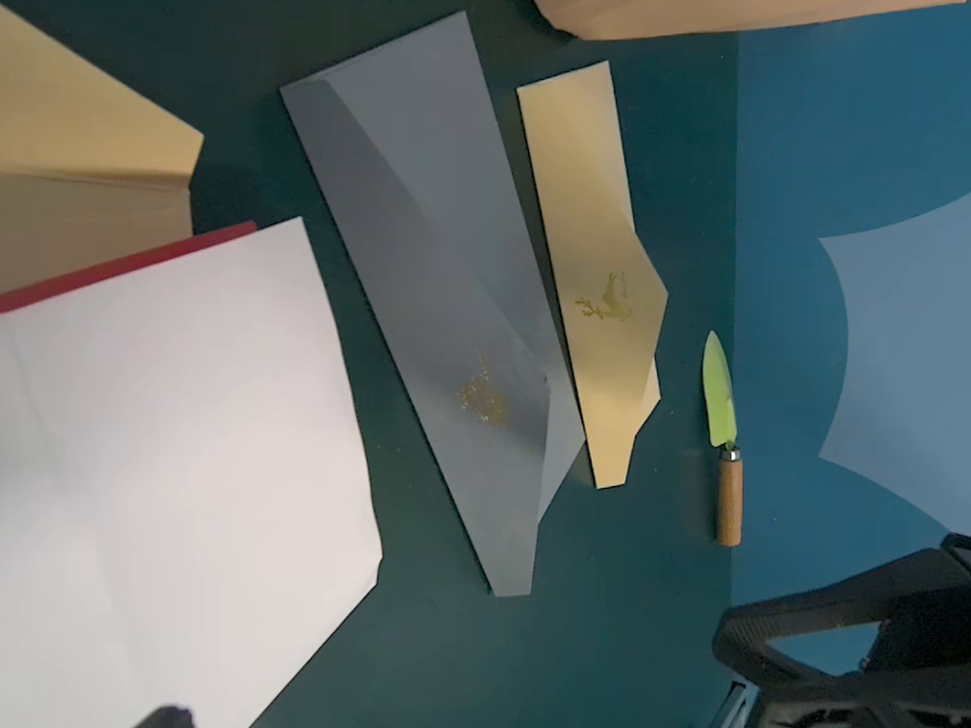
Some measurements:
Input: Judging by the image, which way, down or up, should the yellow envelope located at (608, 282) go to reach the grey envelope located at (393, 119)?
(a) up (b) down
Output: a
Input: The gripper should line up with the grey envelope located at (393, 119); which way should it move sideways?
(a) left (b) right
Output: a
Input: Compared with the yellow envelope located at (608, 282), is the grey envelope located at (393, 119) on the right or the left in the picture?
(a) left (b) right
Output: a
